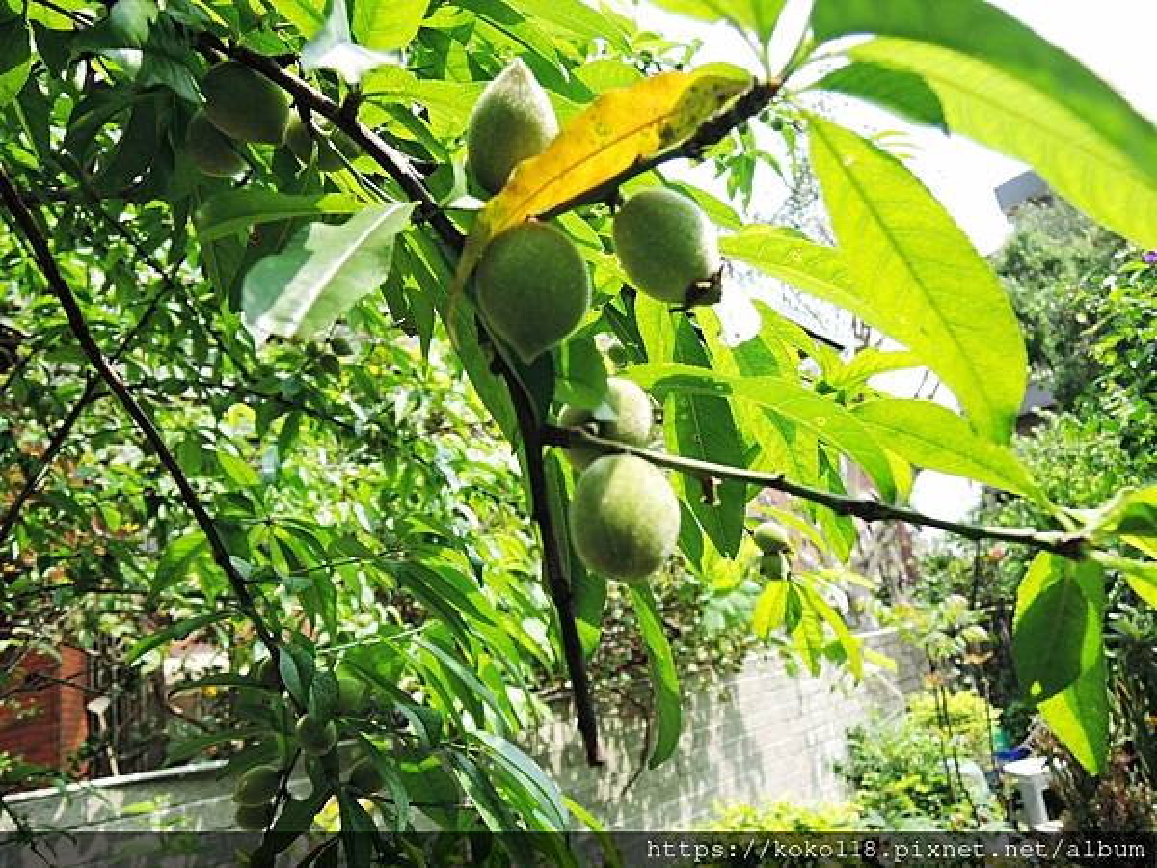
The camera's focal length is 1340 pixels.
Based on the photo, the length of the dark branch located at (x=828, y=496) is estimated at 17.5 centimeters.
From where the picture was taken, the yellow leaf located at (x=602, y=149) is about 37.9 centimeters away.
The physical length of the yellow leaf located at (x=602, y=149) comes to roughly 9.6 centimeters.
The estimated depth of the green leaf located at (x=922, y=276) from the camera is 40.3 centimeters.
The real width of the green unripe peach located at (x=533, y=288) is roughly 3.3 centimeters.
